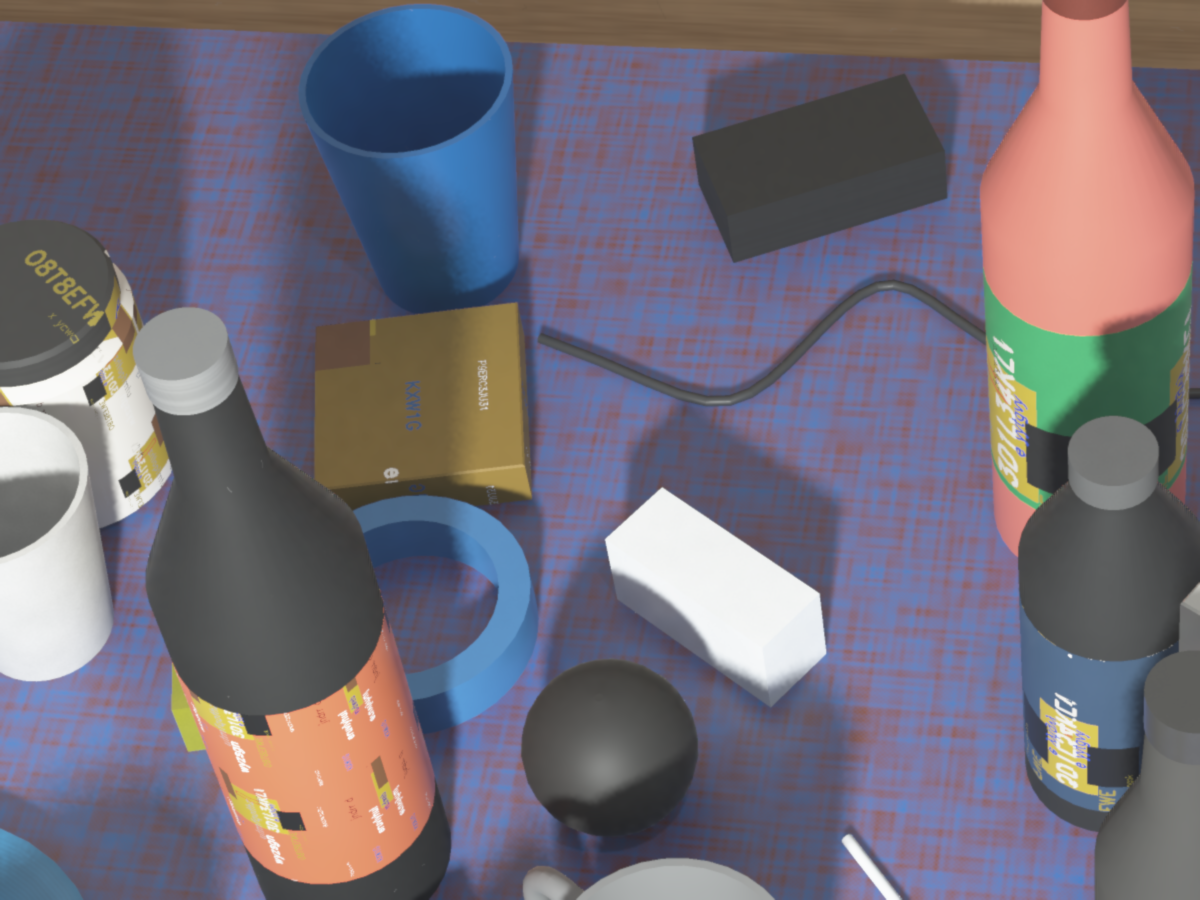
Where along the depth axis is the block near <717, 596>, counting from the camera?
~1.25 metres
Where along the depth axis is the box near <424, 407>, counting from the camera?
~1.35 metres
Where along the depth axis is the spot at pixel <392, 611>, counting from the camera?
~1.31 metres
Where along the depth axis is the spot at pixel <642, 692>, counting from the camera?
~1.20 metres
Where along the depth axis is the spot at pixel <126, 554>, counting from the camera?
~1.35 metres
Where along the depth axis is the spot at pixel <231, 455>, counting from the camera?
~1.03 metres
